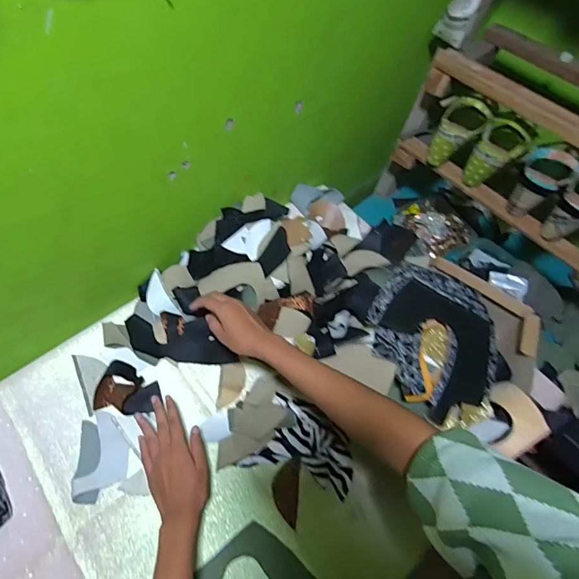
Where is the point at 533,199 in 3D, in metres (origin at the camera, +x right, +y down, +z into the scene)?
(0.443, -0.173, 0.759)

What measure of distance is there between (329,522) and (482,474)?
0.361 meters

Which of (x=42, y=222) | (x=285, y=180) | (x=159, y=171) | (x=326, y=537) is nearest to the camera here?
(x=42, y=222)

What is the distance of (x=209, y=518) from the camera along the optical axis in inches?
23.29

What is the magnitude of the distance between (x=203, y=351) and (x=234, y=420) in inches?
5.13

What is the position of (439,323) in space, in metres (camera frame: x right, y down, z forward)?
(0.234, 0.050, 0.658)

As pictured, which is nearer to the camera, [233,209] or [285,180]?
[233,209]

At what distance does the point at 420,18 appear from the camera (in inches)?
28.36

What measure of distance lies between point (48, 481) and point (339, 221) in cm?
68.9

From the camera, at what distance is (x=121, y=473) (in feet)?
1.962

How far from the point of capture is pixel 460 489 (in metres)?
0.346

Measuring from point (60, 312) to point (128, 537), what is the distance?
0.361m

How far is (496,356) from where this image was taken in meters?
0.675

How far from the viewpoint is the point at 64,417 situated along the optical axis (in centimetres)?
62.1

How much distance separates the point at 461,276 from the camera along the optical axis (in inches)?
28.75

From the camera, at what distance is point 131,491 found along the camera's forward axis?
0.592 m

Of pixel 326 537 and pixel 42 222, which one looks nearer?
pixel 42 222

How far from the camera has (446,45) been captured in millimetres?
757

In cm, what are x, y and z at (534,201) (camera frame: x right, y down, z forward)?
(44.6, -16.9, 76.3)

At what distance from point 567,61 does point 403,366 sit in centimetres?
67.4

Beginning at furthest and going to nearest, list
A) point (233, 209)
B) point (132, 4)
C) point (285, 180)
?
point (285, 180) → point (233, 209) → point (132, 4)

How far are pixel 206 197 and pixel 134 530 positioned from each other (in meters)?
0.529

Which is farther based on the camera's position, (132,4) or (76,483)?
(76,483)
